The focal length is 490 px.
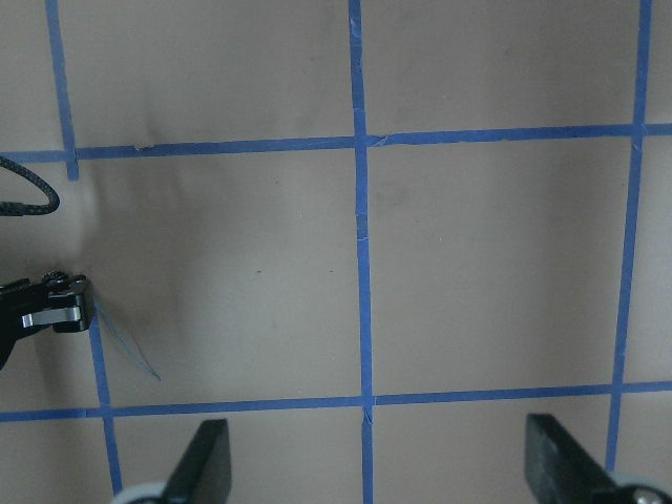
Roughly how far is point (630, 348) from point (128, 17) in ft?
1.736

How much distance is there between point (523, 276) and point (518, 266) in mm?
11

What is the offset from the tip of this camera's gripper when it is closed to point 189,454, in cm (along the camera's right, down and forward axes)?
(-5.0, -0.6, -3.6)

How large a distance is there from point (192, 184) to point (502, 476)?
407mm

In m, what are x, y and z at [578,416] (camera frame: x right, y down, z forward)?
(0.232, 0.159, 0.471)

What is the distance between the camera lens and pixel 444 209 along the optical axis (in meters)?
0.429

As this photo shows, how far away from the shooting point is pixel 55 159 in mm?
414

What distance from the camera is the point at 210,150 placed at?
415mm

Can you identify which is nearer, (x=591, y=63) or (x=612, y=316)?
(x=591, y=63)

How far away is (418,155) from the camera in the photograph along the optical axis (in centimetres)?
41.9

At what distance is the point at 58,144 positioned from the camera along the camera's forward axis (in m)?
0.412

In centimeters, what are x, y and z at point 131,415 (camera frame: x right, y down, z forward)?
(-19.6, 15.5, 46.3)

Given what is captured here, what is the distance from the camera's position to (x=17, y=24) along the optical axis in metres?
0.392

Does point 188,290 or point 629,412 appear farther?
point 629,412

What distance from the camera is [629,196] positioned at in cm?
42.9

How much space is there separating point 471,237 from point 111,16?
35.3cm

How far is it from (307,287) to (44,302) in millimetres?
206

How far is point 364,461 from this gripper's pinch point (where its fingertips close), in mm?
349

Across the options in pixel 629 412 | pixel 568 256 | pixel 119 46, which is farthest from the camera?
pixel 629 412

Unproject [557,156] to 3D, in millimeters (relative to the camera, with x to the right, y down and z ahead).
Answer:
(189, -82, 421)

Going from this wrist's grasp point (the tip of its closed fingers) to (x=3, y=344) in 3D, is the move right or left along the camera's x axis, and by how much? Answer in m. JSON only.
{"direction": "left", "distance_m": 0.228}

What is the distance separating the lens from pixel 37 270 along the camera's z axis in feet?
1.422

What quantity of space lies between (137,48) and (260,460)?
38.7 centimetres

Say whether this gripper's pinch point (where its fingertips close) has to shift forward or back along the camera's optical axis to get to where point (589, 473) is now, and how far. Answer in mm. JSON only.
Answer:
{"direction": "back", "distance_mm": 49}

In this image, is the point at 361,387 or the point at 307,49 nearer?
the point at 307,49

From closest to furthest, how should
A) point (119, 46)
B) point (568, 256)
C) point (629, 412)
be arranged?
point (119, 46), point (568, 256), point (629, 412)

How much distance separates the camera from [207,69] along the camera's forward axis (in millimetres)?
402
